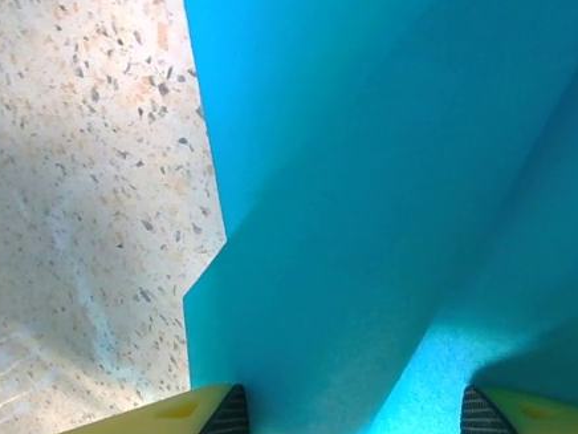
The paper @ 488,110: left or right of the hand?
Right for the paper @ 488,110.
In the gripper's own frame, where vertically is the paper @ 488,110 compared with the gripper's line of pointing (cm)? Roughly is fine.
Should be 5 cm up.
